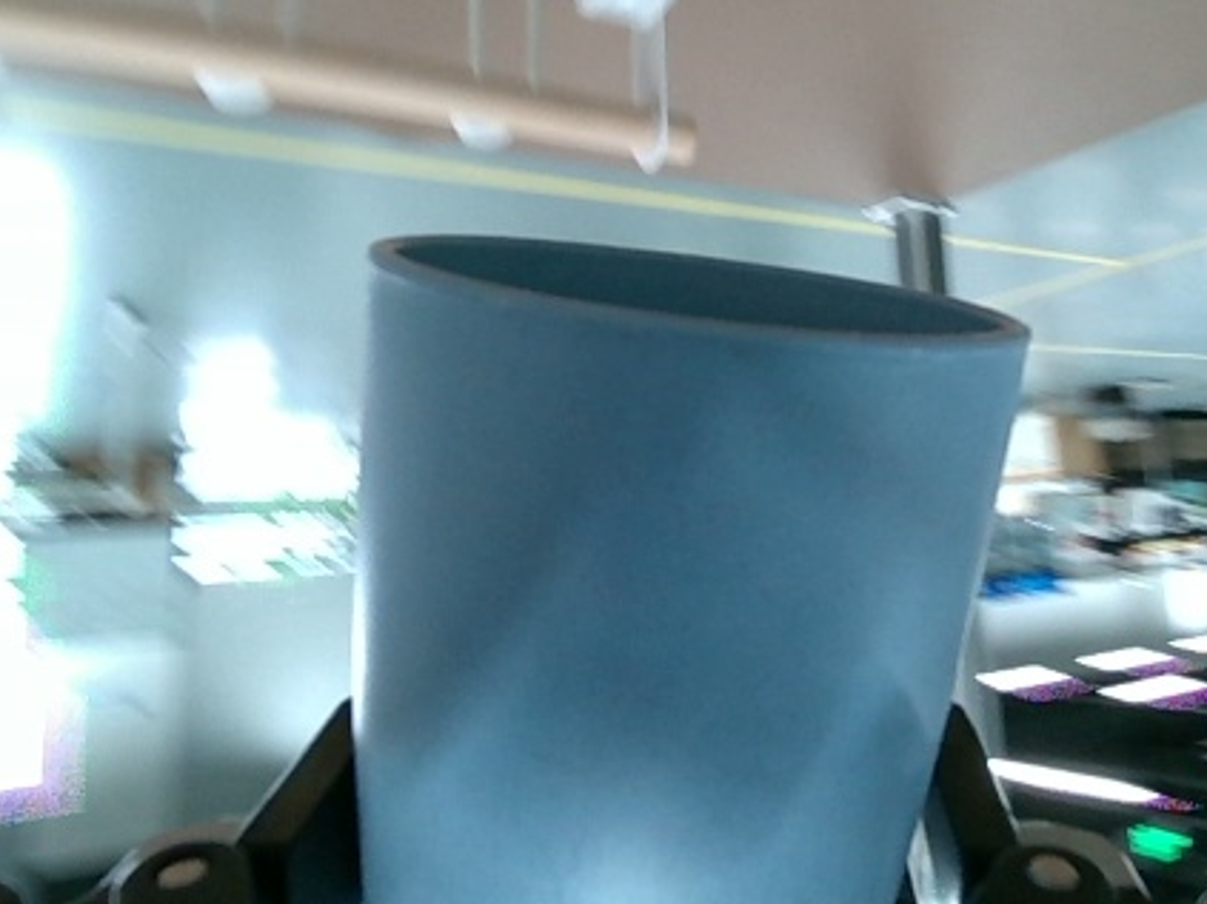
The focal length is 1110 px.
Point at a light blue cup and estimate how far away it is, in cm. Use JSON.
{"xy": [660, 597], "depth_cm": 9.8}
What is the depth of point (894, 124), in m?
0.811
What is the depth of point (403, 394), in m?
0.106
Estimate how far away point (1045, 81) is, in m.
0.750
